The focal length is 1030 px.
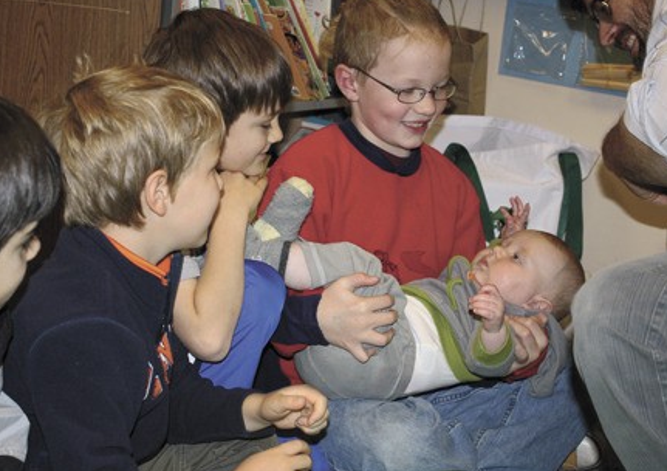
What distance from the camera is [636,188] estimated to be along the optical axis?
205 centimetres

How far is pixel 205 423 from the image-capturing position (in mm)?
1611

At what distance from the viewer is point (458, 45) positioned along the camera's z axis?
10.5ft

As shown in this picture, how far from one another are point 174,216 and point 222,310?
19 centimetres

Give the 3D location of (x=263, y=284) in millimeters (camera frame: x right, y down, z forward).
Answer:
(-118, 83, 1751)

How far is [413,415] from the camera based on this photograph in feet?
6.29

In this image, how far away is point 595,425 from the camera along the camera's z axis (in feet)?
7.62

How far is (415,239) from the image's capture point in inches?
87.1

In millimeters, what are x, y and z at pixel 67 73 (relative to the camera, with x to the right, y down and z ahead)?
(-717, -436, 2746)

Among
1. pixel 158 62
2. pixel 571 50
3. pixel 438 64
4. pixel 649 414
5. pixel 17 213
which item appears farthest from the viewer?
pixel 571 50

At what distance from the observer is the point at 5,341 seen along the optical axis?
135cm

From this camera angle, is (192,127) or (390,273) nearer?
(192,127)

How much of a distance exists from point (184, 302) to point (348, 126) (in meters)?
0.80

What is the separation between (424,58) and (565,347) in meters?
0.67

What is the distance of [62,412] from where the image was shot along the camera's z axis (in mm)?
1305

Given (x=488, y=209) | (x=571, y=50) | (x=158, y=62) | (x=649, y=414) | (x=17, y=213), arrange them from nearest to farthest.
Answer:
(x=17, y=213), (x=649, y=414), (x=158, y=62), (x=488, y=209), (x=571, y=50)

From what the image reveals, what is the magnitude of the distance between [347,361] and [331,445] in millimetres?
181

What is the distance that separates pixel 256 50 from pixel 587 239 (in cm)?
188

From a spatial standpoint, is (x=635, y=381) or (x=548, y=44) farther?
(x=548, y=44)

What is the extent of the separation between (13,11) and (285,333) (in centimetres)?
146

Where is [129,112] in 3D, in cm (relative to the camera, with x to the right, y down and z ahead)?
(-29, -18, 148)

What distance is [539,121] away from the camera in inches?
136

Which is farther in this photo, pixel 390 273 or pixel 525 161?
pixel 525 161
